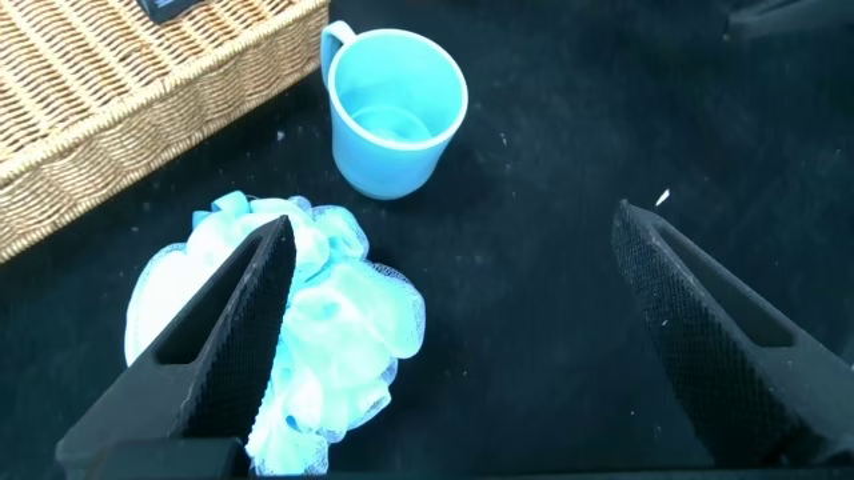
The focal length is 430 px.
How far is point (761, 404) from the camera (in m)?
0.070
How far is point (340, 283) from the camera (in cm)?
20.1
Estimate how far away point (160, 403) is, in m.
0.067
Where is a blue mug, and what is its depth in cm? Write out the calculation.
Position in the image: (392, 78)
Edge pixels: (394, 30), (394, 198)
Size in the image = 198 - 30 = 168 px
True size ~ 10.5 cm
Depth = focal length * true size / size in the image = 430 * 10.5 / 168 = 26.9 cm
